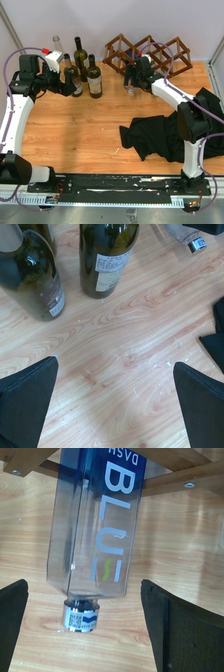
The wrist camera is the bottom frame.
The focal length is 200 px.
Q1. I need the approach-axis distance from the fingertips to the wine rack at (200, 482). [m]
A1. 0.055 m

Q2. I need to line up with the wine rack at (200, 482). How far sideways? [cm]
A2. Right by 8.4 cm

